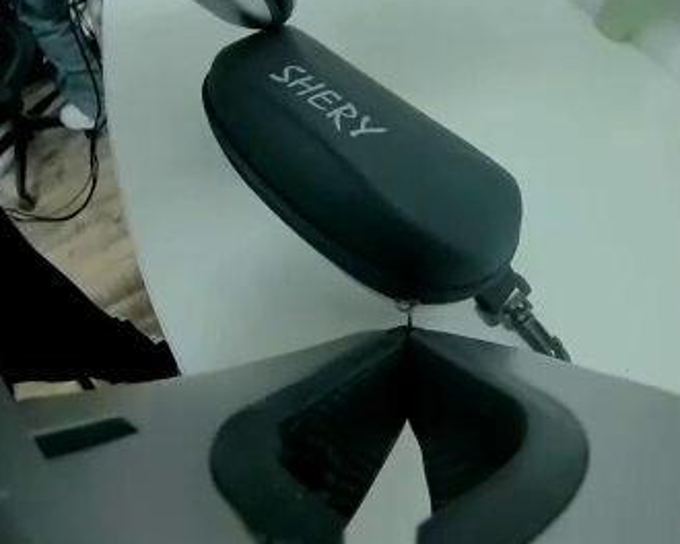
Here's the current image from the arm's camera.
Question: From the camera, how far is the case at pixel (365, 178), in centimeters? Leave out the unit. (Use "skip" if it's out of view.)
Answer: 11.3

